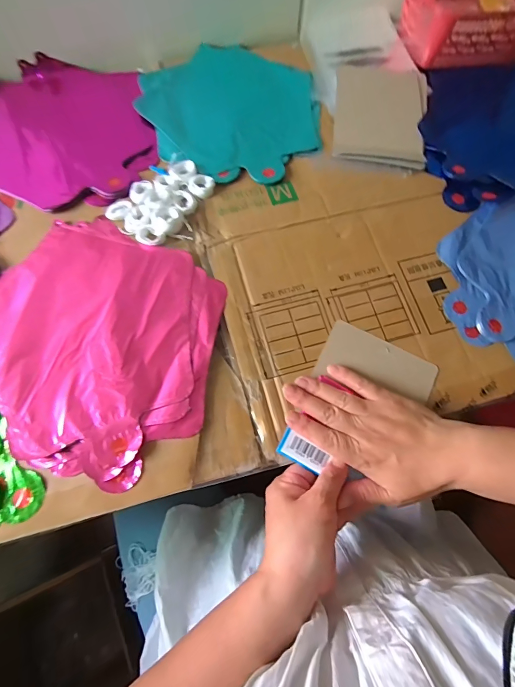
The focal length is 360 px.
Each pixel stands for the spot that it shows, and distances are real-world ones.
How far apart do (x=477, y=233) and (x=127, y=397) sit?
42.9 centimetres

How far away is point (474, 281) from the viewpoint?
1.295 ft

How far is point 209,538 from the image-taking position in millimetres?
467

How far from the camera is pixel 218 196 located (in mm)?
426

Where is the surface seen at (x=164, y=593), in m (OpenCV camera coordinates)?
(-0.102, 0.272, 0.388)

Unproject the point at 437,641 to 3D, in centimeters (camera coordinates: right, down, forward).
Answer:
(10.1, 16.8, 20.1)

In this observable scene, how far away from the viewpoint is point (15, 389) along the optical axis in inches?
13.34

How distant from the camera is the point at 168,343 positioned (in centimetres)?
35.9

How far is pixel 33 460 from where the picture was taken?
31.7cm

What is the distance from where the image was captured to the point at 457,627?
0.684 feet

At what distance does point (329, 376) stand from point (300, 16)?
0.566 metres

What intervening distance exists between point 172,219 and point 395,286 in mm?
257

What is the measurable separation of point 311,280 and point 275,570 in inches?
10.79

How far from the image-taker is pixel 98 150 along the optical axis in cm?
44.9

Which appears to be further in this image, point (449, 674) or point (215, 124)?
point (215, 124)

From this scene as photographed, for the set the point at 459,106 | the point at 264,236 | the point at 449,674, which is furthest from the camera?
the point at 459,106

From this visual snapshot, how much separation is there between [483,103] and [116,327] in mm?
601

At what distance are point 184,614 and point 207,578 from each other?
0.150 feet

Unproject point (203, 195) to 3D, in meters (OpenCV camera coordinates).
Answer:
(-0.064, -0.175, 0.422)

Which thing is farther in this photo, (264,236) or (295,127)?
(295,127)

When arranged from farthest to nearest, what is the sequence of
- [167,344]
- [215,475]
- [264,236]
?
[264,236]
[167,344]
[215,475]

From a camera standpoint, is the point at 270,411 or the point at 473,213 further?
the point at 473,213

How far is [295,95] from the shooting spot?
0.495 metres
